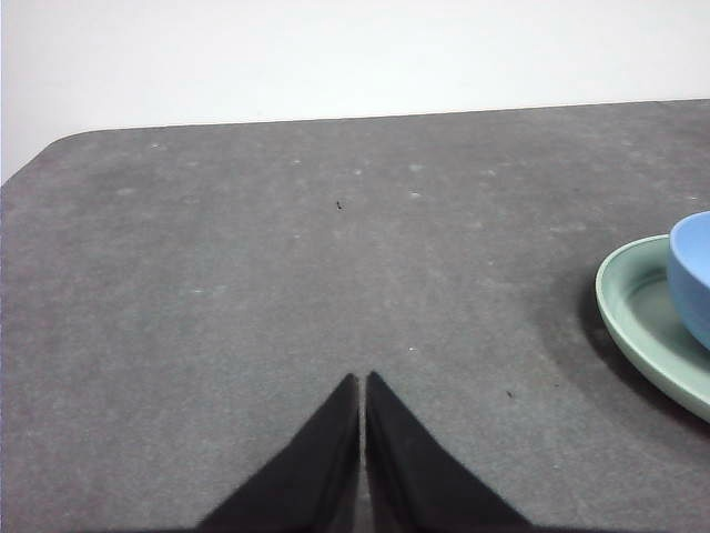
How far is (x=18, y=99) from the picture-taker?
629 millimetres

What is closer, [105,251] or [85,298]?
[85,298]

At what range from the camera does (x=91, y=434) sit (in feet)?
0.84

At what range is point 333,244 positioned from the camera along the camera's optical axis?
0.41 meters

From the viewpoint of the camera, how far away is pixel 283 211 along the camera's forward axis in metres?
0.47

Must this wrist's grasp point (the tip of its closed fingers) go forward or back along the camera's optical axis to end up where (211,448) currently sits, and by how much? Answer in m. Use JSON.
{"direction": "forward", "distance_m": 0.125}

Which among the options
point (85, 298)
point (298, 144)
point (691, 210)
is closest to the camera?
point (85, 298)

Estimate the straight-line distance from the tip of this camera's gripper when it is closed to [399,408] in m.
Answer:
0.02

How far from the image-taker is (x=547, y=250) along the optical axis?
0.40 metres

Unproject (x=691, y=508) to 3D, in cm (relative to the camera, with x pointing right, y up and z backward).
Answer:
(14.3, -10.5, -21.9)

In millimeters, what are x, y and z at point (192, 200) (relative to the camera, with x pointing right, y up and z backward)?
(-164, 64, -485)

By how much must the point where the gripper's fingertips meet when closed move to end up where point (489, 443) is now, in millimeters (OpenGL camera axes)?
(61, -57, -126)

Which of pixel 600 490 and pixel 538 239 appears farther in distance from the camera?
pixel 538 239

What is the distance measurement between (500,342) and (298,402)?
0.13 meters

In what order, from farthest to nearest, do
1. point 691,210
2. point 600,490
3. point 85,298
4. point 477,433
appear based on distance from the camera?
point 691,210, point 85,298, point 477,433, point 600,490

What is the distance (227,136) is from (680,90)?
65.8 centimetres

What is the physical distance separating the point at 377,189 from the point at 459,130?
8.27 inches

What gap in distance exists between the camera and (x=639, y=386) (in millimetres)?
280

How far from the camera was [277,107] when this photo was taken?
68.0 centimetres

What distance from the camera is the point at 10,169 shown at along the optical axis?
671mm

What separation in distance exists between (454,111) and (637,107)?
0.880 ft

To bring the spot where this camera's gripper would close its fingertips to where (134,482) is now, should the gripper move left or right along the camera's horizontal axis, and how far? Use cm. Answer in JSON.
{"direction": "left", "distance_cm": 10.6}

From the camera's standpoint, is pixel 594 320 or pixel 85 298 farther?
pixel 85 298

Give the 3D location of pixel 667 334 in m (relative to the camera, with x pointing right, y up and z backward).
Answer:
(0.187, -0.042, -0.313)

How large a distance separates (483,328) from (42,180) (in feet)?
1.56

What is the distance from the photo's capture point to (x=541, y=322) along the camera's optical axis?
328 millimetres

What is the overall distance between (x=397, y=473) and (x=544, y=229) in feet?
1.28
